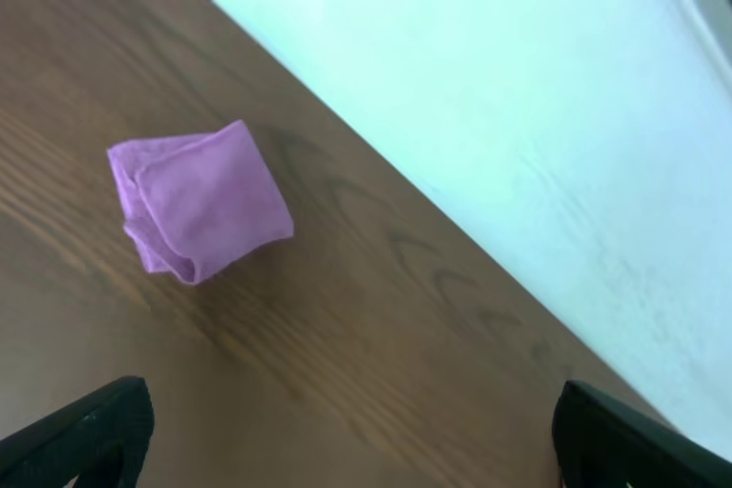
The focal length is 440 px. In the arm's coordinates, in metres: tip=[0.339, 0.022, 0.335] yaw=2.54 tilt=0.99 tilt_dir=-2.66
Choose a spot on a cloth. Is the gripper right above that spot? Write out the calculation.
Cloth: pixel (205, 210)
Where the gripper would land: (96, 409)
Error right in the picture: about 0.053 m
Error up in the picture: about 0.178 m
Picture right, in the arm's axes = (cos(yaw), sin(yaw)) = (cos(2.54), sin(2.54)) = (-0.824, 0.566)
Picture up, in the arm's axes = (-sin(yaw), cos(yaw)) = (-0.566, -0.824)
Move = error right * picture right + error up * picture up = 0.053 * (-0.824, 0.566) + 0.178 * (-0.566, -0.824) = (-0.144, -0.117) m
Goal = tip + move = (0.339, 0.022) + (-0.144, -0.117) = (0.195, -0.095) m
Length of the move = sqrt((-0.144)^2 + (-0.117)^2) = 0.186 m
Lined up (within 0.02 m)? 0.186 >= 0.02, so no
